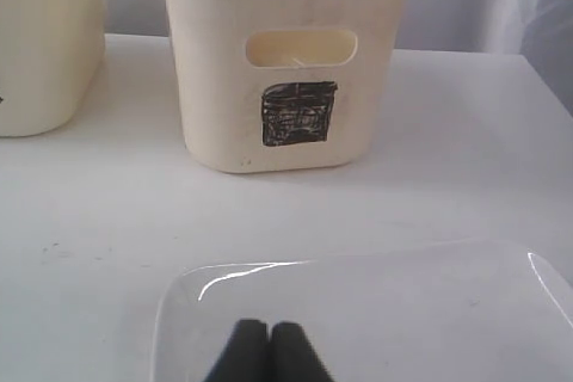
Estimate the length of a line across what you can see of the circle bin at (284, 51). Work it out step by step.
Physical size ≈ 15.3 cm
Opposite edges: (174, 57), (389, 57)
Size in the image = 389 − 174 = 215 px
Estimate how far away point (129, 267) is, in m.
0.390
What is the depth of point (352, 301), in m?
0.365
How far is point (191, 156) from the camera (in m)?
0.507
